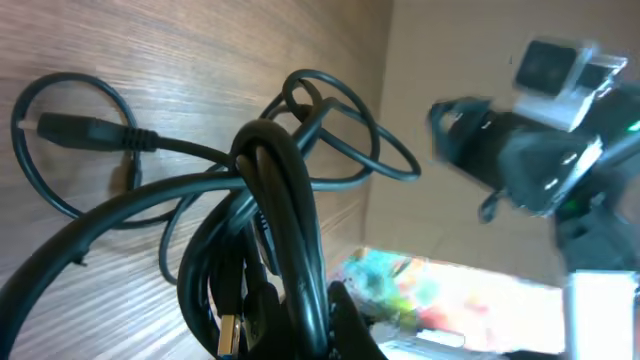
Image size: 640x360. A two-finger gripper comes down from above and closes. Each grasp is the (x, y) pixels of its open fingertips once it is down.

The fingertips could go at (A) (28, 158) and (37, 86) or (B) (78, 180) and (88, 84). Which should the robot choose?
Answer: B

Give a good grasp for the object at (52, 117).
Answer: [[100, 166], [111, 107]]

